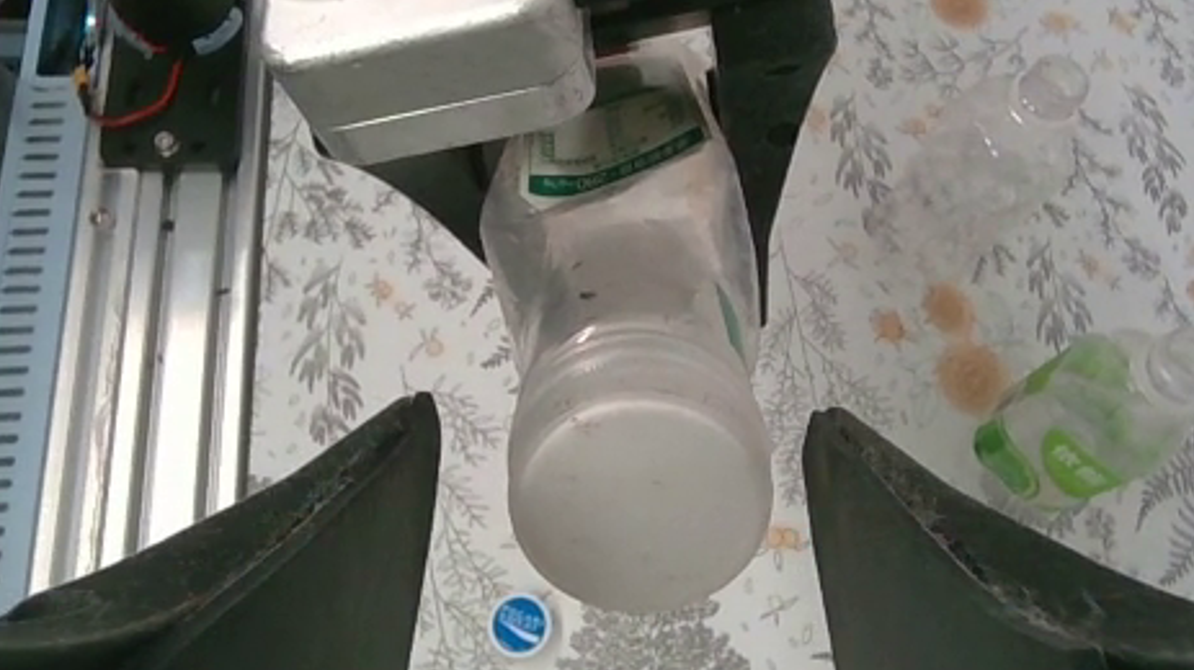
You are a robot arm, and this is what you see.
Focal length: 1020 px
> Find the green-tinted bottle in the image. Is the white cap located at (633, 503) to the right or left of it?
1) left
2) right
1)
> To land on the blue cap located at (527, 630), should the green-tinted bottle move up or down on screen?
1) down
2) up
1)
> In the wrist camera image, which vertical direction is the white cap located at (633, 503) from the blue cap located at (527, 630)? Pick down or up.
1) down
2) up
2)
